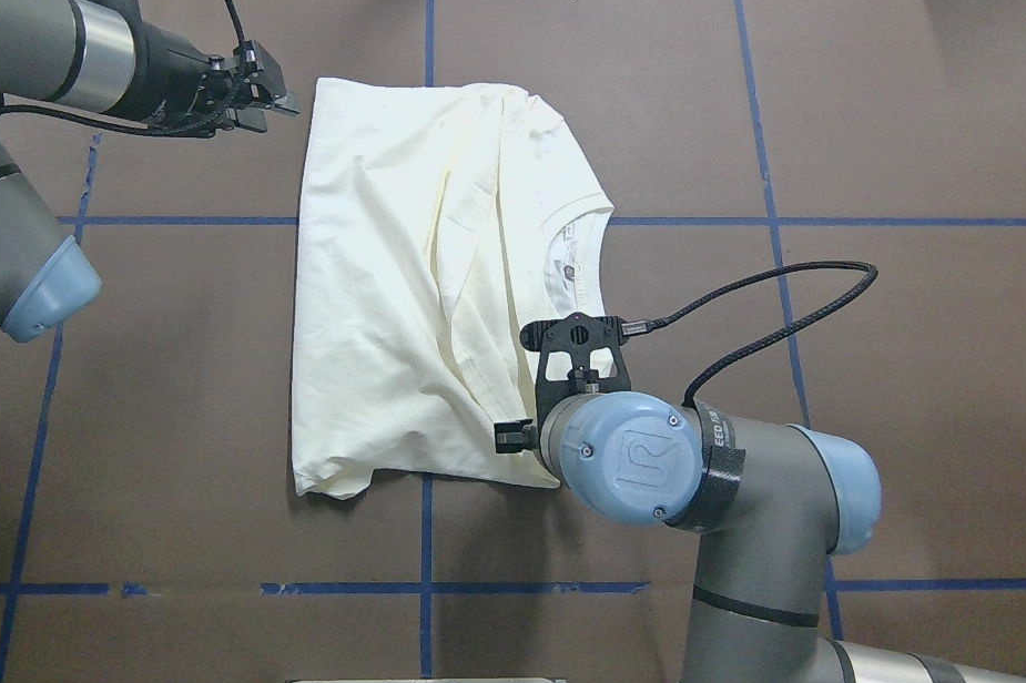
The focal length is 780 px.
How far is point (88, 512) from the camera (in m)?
0.780
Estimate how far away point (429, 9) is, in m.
1.006
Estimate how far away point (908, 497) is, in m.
0.792
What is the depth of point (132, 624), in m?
0.740
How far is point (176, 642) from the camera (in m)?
0.736
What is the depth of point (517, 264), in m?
0.863
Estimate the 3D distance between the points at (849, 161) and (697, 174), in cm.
18.5
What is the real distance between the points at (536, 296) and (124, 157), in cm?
51.7
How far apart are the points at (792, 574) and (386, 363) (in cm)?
46.0
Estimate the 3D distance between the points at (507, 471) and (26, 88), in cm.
53.2
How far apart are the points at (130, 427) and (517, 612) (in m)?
0.438
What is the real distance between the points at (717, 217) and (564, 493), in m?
0.370
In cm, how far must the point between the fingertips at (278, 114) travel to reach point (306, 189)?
17.3
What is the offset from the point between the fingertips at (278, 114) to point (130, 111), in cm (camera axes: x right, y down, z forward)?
-7.7, 3.7, -15.2
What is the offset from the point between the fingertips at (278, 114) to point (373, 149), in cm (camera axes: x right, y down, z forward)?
7.2, -0.3, 16.7
